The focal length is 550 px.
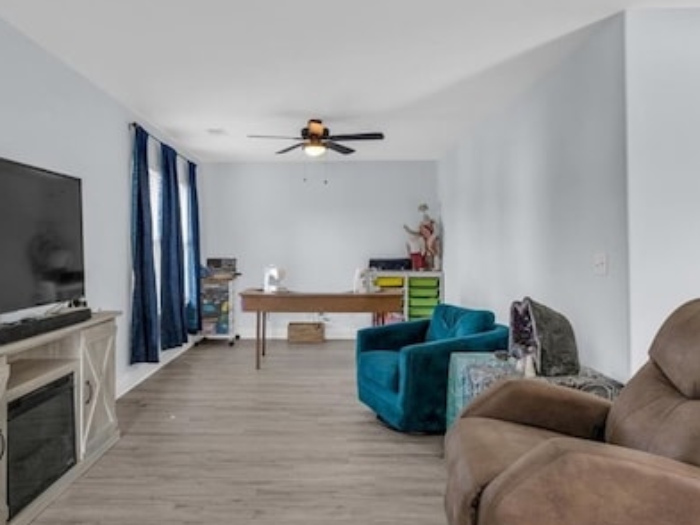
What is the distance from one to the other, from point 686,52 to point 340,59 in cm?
178

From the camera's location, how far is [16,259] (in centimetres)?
241

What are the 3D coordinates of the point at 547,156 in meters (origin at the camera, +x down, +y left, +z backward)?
(-0.69, -1.26, -3.66)

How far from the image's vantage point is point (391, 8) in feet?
8.62

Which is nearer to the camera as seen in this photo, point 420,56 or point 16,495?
point 16,495

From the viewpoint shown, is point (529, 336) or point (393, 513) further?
point (529, 336)

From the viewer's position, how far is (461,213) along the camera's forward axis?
590 centimetres

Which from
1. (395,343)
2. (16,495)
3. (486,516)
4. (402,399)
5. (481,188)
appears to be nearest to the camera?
(486,516)

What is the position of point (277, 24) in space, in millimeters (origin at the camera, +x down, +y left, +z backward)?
(-1228, 379, -2768)

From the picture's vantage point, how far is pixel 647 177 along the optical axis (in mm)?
2786

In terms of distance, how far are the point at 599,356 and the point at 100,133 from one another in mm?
3559

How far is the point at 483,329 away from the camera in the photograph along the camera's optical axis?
378 centimetres

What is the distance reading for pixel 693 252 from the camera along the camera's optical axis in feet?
9.21

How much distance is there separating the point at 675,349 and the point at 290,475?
1841 millimetres

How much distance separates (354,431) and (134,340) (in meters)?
2.02

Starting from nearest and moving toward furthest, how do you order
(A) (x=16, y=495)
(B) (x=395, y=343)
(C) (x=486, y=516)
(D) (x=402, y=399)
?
1. (C) (x=486, y=516)
2. (A) (x=16, y=495)
3. (D) (x=402, y=399)
4. (B) (x=395, y=343)

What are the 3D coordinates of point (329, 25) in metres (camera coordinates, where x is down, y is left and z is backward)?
(-1.23, 0.11, -2.81)

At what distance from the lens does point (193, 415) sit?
3.82 metres

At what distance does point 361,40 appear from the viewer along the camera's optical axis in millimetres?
3016

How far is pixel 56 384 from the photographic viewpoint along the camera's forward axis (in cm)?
258

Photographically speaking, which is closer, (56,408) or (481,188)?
(56,408)

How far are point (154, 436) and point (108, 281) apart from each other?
1282mm

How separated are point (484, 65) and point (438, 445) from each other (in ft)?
7.72
